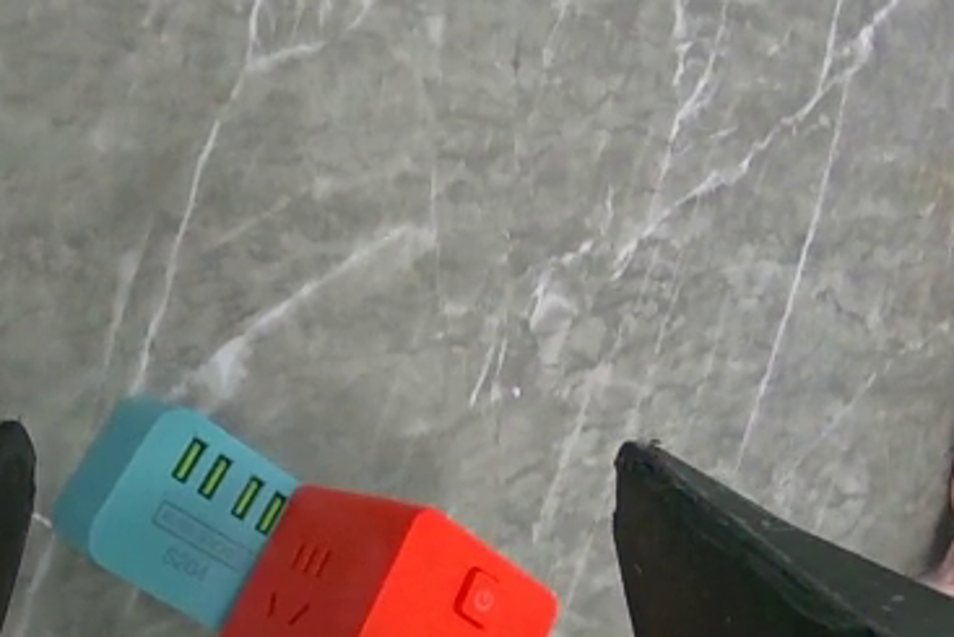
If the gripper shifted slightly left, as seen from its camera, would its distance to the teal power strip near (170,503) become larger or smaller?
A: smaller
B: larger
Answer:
A
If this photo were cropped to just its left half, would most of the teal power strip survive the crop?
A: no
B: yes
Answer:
B
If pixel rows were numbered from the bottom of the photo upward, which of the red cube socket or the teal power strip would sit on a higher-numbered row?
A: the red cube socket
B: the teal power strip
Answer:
B
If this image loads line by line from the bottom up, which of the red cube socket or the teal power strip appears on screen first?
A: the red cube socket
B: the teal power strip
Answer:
A
